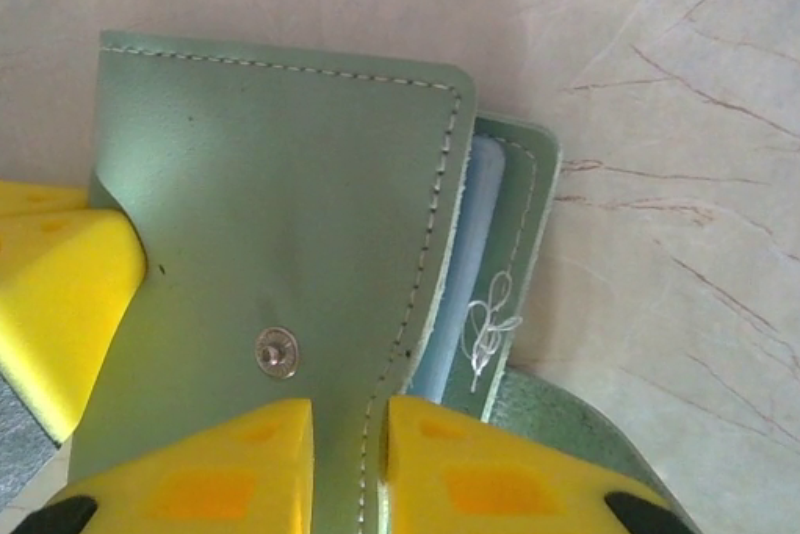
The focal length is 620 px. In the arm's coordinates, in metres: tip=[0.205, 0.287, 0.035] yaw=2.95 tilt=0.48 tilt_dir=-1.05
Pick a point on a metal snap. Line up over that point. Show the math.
Metal snap: pixel (277, 351)
Going straight down, the gripper lands at: (358, 410)
Offset right in the picture ~ -0.015 m
Offset up in the picture ~ 0.008 m
Picture right, in the arm's axes = (cos(yaw), sin(yaw)) = (cos(2.95), sin(2.95)) = (-0.982, 0.190)
Picture up, in the arm's axes = (-sin(yaw), cos(yaw)) = (-0.190, -0.982)
Move = offset right * picture right + offset up * picture up = -0.015 * (-0.982, 0.190) + 0.008 * (-0.190, -0.982) = (0.013, -0.011) m
Target = tip + move = (0.205, 0.287) + (0.013, -0.011) = (0.218, 0.276) m
Length of the move = sqrt(0.013**2 + (-0.011)**2) = 0.017 m
Already lined up (within 0.02 m)? 0.017 < 0.02, so yes
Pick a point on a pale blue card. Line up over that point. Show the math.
Pale blue card: pixel (464, 276)
Going straight down, the gripper lands at: (358, 410)
Offset right in the picture ~ 0.016 m
Offset up in the picture ~ 0.021 m
Picture right, in the arm's axes = (cos(yaw), sin(yaw)) = (cos(2.95), sin(2.95)) = (-0.982, 0.190)
Picture up, in the arm's axes = (-sin(yaw), cos(yaw)) = (-0.190, -0.982)
Move = offset right * picture right + offset up * picture up = 0.016 * (-0.982, 0.190) + 0.021 * (-0.190, -0.982) = (-0.020, -0.018) m
Target = tip + move = (0.205, 0.287) + (-0.020, -0.018) = (0.185, 0.269) m
Length of the move = sqrt((-0.020)**2 + (-0.018)**2) = 0.027 m
Already lined up (within 0.02 m)? 0.027 >= 0.02, so no
